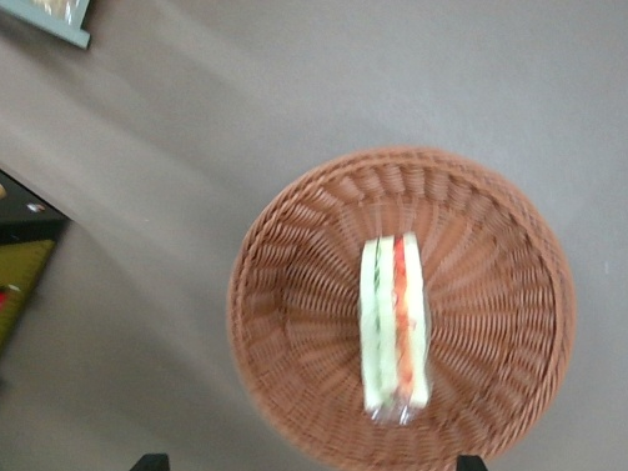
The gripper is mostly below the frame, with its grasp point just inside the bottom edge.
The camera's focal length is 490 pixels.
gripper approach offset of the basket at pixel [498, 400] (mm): 266
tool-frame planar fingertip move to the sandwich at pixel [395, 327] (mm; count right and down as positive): 45, -1
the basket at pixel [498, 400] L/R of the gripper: right
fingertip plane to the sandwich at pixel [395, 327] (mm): 209
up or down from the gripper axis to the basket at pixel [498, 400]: down
